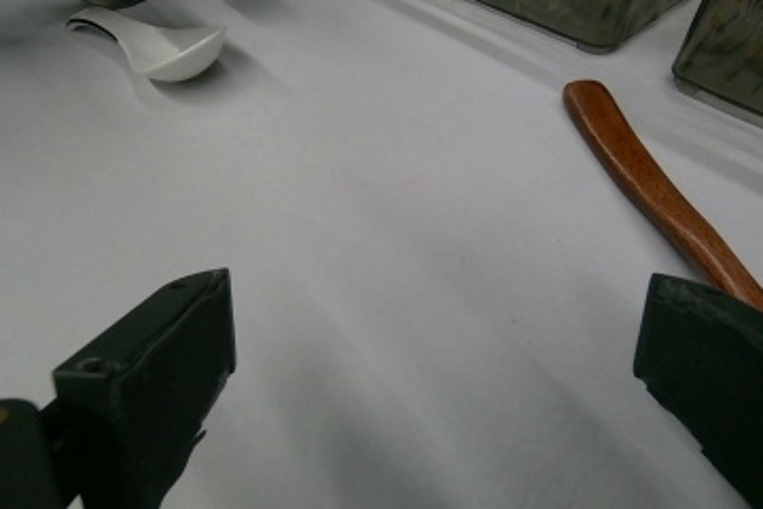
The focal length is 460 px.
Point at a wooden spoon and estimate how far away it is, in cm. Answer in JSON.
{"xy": [658, 191], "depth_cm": 14.2}
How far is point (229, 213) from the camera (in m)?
0.164
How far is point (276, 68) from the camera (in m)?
0.216
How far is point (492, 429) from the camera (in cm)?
11.2
